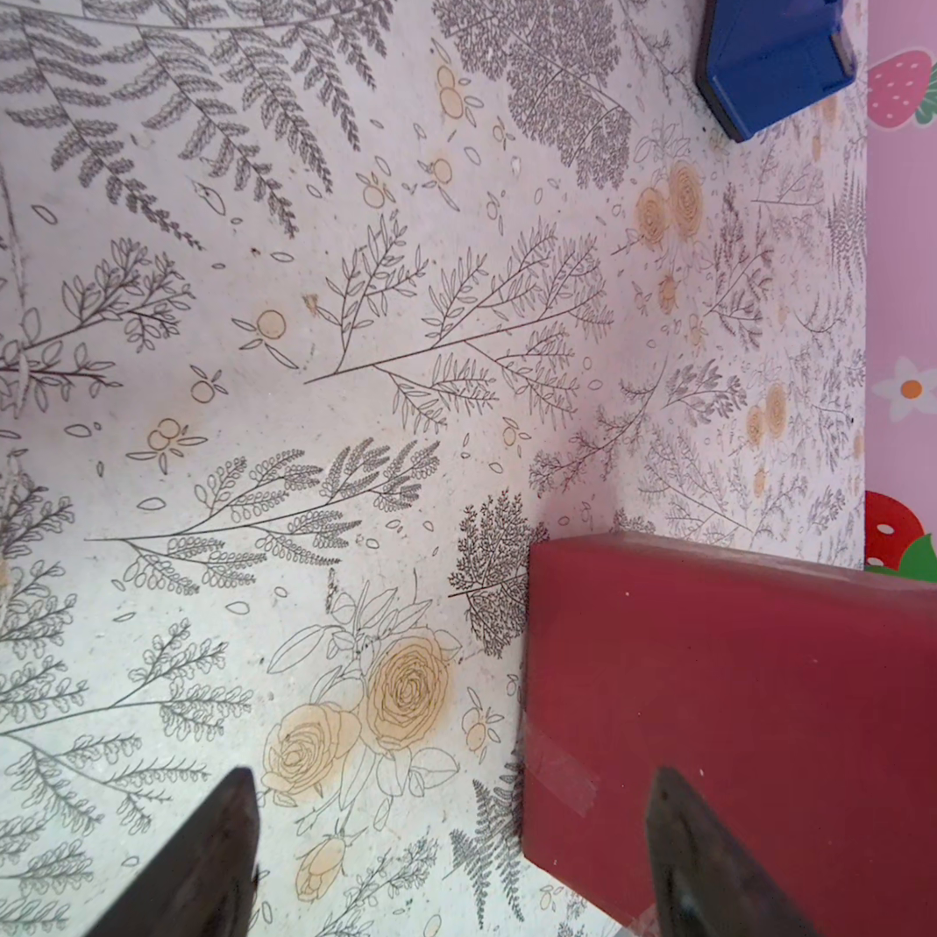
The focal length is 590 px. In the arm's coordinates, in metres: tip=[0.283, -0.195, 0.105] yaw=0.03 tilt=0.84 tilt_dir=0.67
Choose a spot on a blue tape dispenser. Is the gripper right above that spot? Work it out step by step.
Blue tape dispenser: at (775, 60)
Where the gripper would land: (216, 653)
Offset right in the image: about 0.280 m
Offset up in the image: about 0.251 m
Image right, in the arm's axes = (cos(yaw), sin(yaw)) = (cos(0.03), sin(0.03)) = (1.000, 0.030)
Image up, in the arm's axes = (-sin(yaw), cos(yaw)) = (-0.030, 1.000)
Move = offset right * image right + offset up * image up = 0.280 * (1.000, 0.030) + 0.251 * (-0.030, 1.000) = (0.272, 0.259) m
New position = tip + move = (0.283, -0.195) + (0.272, 0.259) = (0.555, 0.064) m
Length of the move = sqrt(0.272^2 + 0.259^2) = 0.376 m
Lined up (within 0.02 m)? 0.376 >= 0.02, so no
